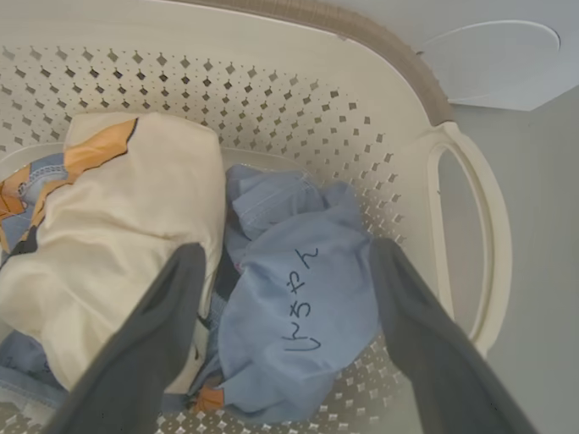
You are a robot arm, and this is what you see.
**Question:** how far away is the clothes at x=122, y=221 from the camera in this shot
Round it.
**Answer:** It's 0.21m away.

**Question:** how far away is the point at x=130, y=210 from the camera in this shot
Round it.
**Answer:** It's 0.21m away.

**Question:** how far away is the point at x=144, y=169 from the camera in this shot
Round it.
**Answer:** It's 0.22m away.

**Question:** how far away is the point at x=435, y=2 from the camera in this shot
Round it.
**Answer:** It's 0.22m away.

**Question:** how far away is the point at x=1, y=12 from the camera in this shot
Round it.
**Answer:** It's 0.18m away.

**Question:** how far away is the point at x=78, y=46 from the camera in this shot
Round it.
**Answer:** It's 0.21m away.

